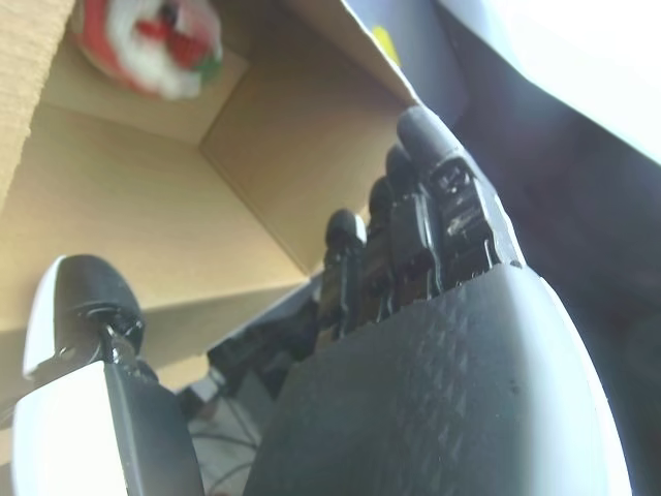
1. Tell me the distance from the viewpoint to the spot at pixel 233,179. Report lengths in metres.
0.294
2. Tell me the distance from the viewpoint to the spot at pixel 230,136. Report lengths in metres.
0.294
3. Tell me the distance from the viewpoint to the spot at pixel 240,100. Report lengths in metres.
0.288
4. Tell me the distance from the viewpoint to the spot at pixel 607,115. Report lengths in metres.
0.311
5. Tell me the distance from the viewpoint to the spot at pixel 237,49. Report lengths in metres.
0.268
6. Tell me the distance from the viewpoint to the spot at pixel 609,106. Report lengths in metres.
0.303
